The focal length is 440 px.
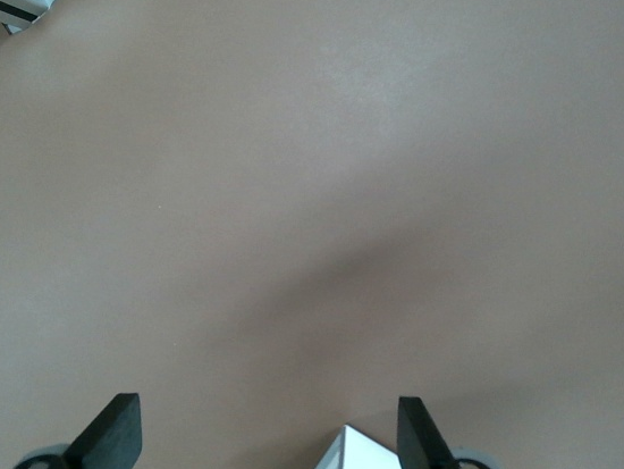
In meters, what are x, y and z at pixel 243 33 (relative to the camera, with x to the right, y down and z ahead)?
(-0.069, -0.201, 0.443)

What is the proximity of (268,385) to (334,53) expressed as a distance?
0.374 m

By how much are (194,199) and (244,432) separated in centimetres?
29.2

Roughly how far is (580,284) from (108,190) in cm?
51.9

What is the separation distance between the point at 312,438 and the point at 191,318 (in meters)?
0.208

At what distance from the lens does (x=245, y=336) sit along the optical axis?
1.670 ft

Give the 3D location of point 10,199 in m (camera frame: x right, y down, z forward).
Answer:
(-0.355, -0.042, 0.507)

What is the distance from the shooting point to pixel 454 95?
43.2 cm

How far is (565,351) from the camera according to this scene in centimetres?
47.0

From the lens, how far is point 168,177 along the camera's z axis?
481mm

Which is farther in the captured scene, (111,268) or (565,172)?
(111,268)

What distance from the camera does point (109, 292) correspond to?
1.696 feet

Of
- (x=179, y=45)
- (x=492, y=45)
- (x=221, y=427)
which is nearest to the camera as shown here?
(x=492, y=45)

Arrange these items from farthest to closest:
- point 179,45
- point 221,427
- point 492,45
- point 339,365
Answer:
point 221,427
point 339,365
point 179,45
point 492,45

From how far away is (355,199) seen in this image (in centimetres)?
46.3

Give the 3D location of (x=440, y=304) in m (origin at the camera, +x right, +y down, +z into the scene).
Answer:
(0.139, 0.076, 0.475)

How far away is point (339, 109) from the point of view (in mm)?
447

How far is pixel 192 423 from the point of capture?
21.29 inches

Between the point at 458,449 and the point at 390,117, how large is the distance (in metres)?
0.374

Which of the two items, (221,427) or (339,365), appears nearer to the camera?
(339,365)

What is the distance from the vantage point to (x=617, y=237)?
1.448 feet

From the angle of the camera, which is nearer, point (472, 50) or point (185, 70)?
point (472, 50)

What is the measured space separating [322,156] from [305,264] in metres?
0.117
